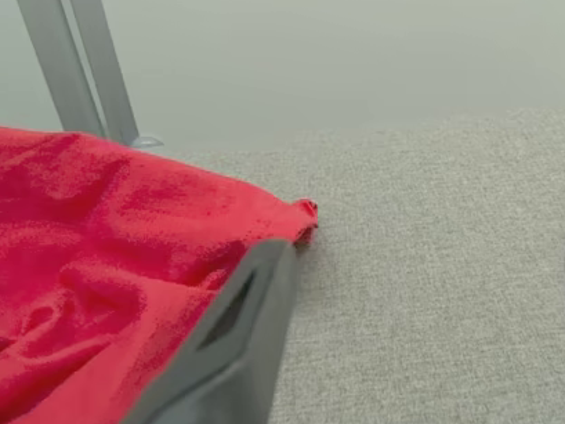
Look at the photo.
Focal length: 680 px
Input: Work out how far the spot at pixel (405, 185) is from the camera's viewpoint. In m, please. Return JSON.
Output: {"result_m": 0.369}
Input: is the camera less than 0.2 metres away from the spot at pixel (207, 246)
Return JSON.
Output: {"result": false}
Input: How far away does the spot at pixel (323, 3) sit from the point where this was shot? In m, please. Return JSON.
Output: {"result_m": 0.719}
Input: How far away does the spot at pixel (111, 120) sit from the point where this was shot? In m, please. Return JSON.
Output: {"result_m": 0.791}
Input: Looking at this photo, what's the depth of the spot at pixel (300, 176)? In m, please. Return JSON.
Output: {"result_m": 0.394}
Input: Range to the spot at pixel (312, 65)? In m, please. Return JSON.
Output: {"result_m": 0.754}
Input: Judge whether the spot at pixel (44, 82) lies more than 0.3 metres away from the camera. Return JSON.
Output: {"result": true}
